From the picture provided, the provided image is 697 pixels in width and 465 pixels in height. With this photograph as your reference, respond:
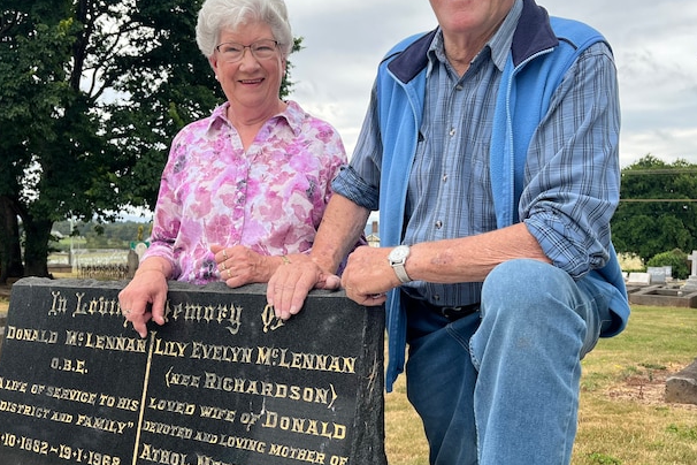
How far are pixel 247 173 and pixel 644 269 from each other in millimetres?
43326

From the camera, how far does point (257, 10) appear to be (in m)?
2.76

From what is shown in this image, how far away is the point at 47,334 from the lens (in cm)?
307

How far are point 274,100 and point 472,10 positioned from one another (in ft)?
3.52

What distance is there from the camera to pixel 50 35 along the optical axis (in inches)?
623

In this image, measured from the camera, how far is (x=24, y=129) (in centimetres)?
1720

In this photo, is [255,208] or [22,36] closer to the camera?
[255,208]

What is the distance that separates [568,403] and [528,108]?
2.67ft

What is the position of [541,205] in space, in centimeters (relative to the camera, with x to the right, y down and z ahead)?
(48, -7, 187)

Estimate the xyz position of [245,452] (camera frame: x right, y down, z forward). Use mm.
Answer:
(-336, 718, 2451)

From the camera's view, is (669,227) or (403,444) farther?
(669,227)

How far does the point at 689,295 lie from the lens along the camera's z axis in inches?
804

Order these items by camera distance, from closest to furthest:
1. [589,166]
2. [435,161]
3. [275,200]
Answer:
[589,166], [435,161], [275,200]

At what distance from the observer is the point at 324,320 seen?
7.71 ft

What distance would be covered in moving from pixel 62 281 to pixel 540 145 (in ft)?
6.80

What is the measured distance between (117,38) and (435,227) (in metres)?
19.8

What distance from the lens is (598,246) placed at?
1.87 meters

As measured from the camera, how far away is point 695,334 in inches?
506

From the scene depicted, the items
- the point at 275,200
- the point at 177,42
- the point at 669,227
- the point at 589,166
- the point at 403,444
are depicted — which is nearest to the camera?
the point at 589,166

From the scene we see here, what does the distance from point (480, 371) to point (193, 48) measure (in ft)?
62.1

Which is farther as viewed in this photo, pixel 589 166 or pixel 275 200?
pixel 275 200

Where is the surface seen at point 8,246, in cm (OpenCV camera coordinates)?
(-921, 39, 2006)

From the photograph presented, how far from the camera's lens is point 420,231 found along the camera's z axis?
88.3 inches
